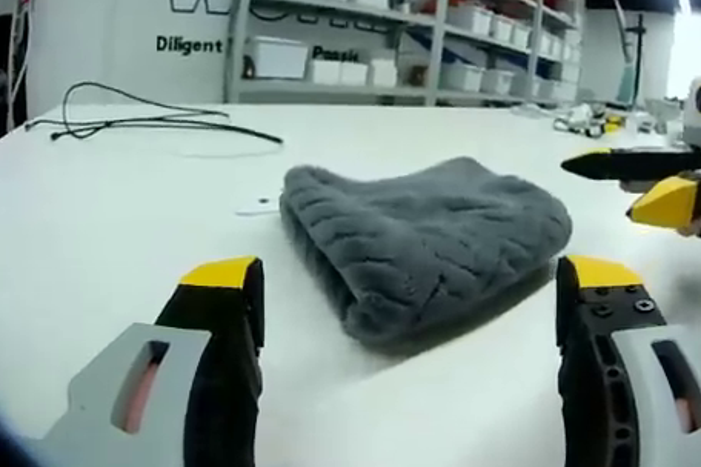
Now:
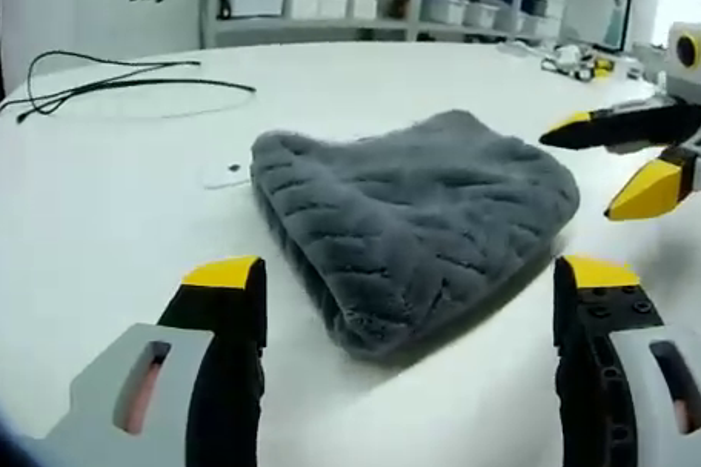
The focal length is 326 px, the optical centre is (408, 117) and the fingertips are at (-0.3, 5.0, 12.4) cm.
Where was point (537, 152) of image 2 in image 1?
[530, 186]
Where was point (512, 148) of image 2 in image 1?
[508, 183]
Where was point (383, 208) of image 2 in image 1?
[394, 220]
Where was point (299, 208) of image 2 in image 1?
[323, 217]
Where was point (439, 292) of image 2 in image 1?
[437, 286]
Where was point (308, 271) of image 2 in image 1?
[328, 273]
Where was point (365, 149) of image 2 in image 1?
[380, 184]
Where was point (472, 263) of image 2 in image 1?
[467, 265]
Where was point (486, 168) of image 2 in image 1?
[484, 196]
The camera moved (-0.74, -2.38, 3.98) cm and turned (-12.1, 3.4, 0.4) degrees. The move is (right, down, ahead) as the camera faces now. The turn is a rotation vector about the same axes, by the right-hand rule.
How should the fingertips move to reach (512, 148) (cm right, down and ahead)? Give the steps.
Match in image 1: (508, 183)
Lens distortion: too large to triangulate
Depth ≈ 22.9 cm
Right of the camera ≈ 7.6 cm
Down from the camera ≈ 2.3 cm
From the fingertips = (right, down, depth) − fingertips = (7.6, 2.3, 22.9) − (-0.3, 5.0, 12.4) = (7.9, -2.7, 10.5) cm
If I closed now, would that point be between the fingertips? no
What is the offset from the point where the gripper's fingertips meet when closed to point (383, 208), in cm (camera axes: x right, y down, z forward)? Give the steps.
Match in image 1: (394, 220)
Lens distortion: small
With the camera's turn undone = (394, 220) rotated by (12.1, -3.4, -0.4) degrees = (376, 148)
Shift in y = 148 − 208 = -60 px
Pixels from centre = 148 − 117 = 31 px
Depth = (focal length × move down − pixels from centre × move ahead) ÷ shift = (326 × (-2.38) − 31 × 3.98) ÷ (-60) = (-775.88 − 123.38) ÷ (-60) = -899.26 ÷ (-60) = 15.0 cm
Right of the camera = (x − centre x) × depth ÷ focal length = (383 − 408) × 15.0 ÷ 326 = -1.2 cm
Down from the camera = (y − centre y) × depth ÷ focal length = (208 − 117) × 15.0 ÷ 326 = 4.2 cm
From the fingertips = (right, down, depth) − fingertips = (-1.2, 4.2, 15.0) − (-0.3, 5.0, 12.4) = (-0.9, -0.8, 2.6) cm
If I closed now, would that point be between the fingertips? no
